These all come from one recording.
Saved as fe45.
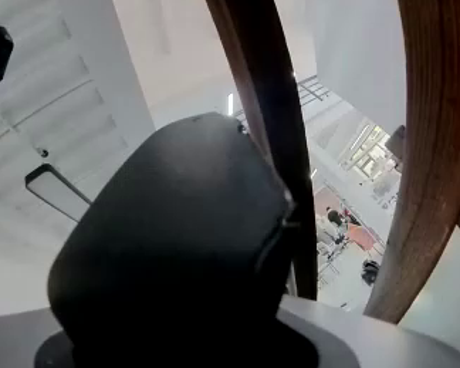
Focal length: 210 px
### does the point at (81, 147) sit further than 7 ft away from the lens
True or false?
false

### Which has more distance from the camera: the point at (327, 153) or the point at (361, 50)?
the point at (327, 153)

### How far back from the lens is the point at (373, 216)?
10.1 ft

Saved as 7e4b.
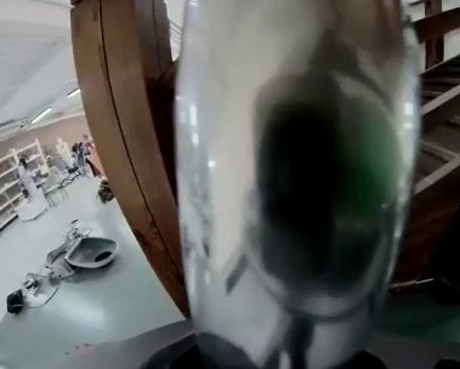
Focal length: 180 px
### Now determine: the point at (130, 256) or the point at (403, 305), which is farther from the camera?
the point at (130, 256)

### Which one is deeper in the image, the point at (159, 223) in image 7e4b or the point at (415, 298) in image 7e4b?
the point at (415, 298) in image 7e4b

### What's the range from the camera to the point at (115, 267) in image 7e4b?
3.9 ft

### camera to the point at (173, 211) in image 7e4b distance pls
1.3 ft

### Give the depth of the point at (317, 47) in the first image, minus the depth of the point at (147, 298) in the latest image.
2.0 ft

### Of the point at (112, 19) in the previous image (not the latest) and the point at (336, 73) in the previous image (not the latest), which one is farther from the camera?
the point at (336, 73) in the previous image (not the latest)

